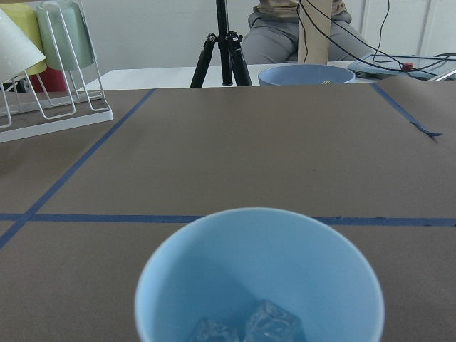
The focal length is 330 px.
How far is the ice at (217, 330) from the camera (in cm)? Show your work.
Physical span: about 1.9 cm
Endpoints: (195, 330), (236, 330)
Apparent span = 236 - 195 = 41 px
Distance = focal length * physical span / apparent span = 330 * 1.9 / 41 = 15.3 cm
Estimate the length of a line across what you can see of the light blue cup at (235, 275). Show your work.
Physical span: about 8.7 cm
Endpoints: (141, 275), (375, 275)
Apparent span = 375 - 141 = 234 px
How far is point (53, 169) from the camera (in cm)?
36.7
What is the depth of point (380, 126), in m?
0.422
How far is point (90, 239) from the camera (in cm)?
26.2
